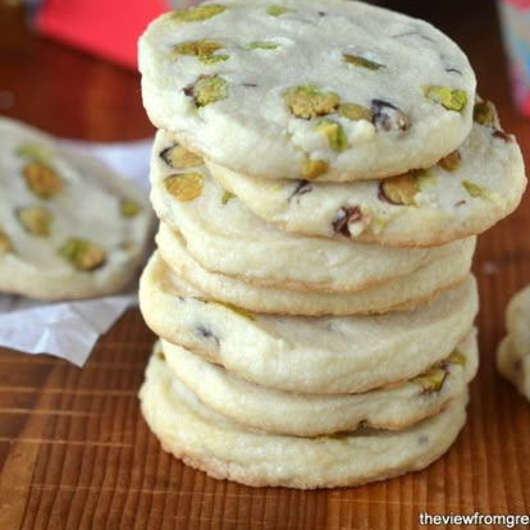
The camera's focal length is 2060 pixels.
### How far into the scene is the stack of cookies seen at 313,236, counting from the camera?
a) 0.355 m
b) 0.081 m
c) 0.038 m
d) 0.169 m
a

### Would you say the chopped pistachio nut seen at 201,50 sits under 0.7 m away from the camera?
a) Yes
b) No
a

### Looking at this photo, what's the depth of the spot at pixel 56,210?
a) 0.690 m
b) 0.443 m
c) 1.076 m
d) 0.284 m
b

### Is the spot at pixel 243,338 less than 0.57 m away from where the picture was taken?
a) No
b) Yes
b

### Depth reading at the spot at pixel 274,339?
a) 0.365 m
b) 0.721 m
a

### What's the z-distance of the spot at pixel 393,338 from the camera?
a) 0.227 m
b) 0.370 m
b

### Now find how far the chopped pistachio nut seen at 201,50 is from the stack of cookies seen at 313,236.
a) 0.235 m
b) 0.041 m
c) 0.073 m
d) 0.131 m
b

